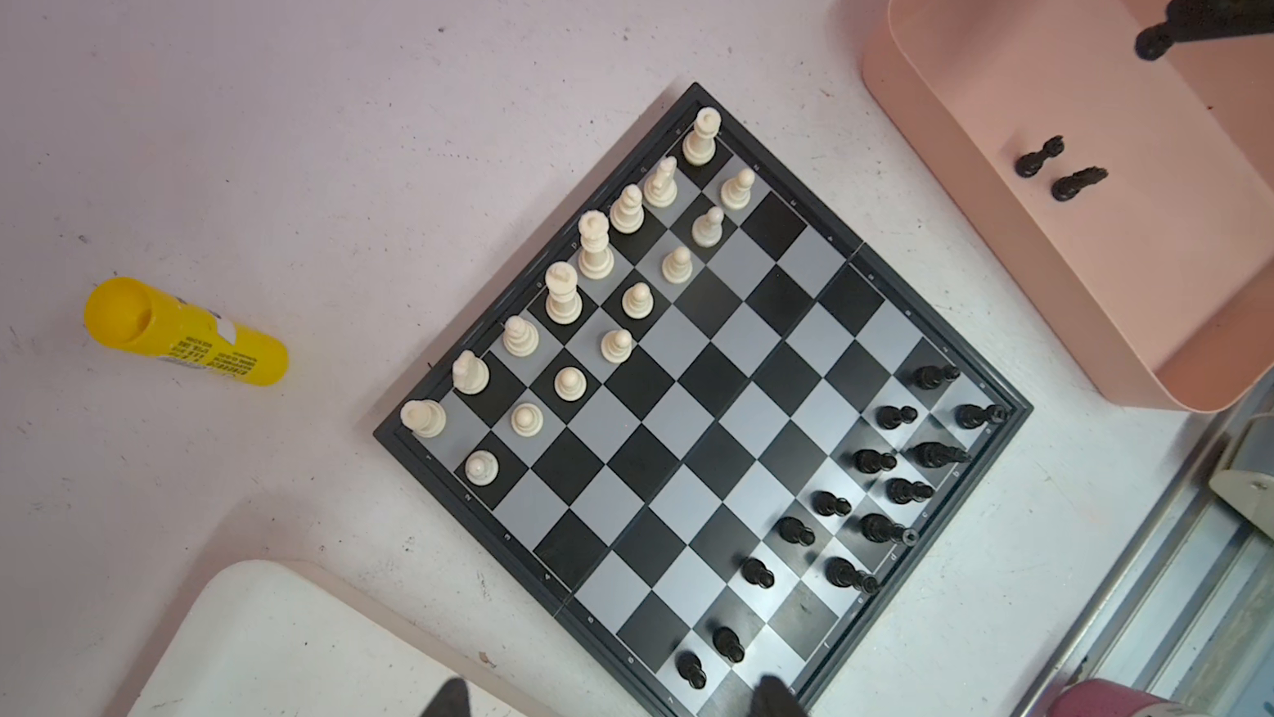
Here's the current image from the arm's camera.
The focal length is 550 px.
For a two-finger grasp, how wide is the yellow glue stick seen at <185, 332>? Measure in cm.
2 centimetres
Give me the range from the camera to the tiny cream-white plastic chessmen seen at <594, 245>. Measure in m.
0.26 metres
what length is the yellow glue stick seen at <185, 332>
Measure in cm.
9 centimetres
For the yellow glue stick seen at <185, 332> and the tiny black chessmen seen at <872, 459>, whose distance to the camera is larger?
the tiny black chessmen
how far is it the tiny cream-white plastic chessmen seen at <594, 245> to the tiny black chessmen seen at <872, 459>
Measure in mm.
174 millimetres
